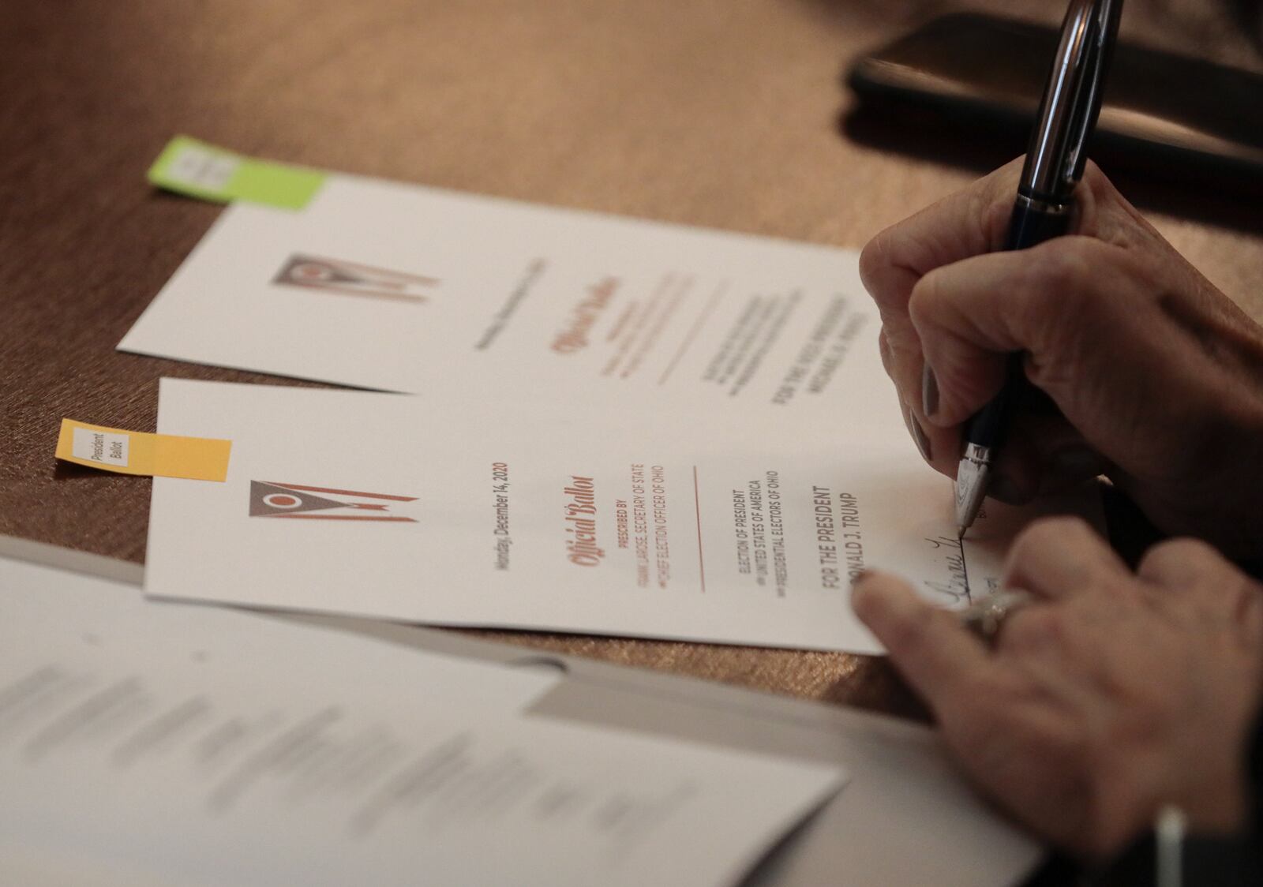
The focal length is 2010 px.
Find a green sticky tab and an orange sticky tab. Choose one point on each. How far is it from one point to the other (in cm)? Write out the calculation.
Green sticky tab: at (231, 176), depth ≈ 55.8 cm
Orange sticky tab: at (143, 453), depth ≈ 44.6 cm
Gap across the image ≈ 7.6 cm
Depth gap = 55.8 − 44.6 = 11.2 cm
Distance = √(gap across the image² + depth gap²) = √(7.6² + 11.2²) = 13.5 cm
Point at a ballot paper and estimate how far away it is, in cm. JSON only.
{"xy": [556, 518], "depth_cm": 43.3}
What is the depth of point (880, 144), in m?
0.579
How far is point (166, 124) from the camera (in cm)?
58.5
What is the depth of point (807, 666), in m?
0.400
